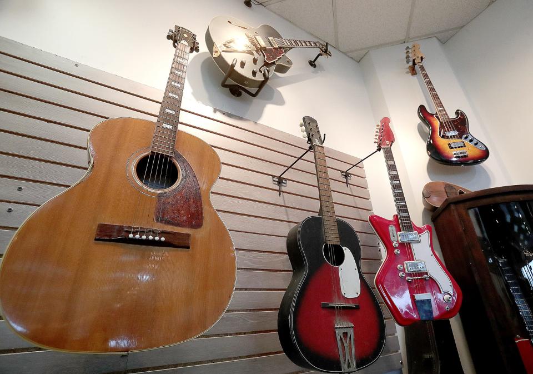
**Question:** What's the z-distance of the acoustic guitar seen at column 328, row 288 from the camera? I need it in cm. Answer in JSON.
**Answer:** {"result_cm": 117.2}

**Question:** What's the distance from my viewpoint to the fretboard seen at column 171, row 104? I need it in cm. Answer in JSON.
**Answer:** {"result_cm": 123.0}

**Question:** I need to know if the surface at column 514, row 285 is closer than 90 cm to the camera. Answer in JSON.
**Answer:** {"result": false}

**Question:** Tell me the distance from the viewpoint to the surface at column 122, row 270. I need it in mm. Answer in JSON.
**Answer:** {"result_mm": 823}

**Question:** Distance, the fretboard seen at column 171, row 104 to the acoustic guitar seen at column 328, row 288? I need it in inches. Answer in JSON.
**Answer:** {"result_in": 35.0}

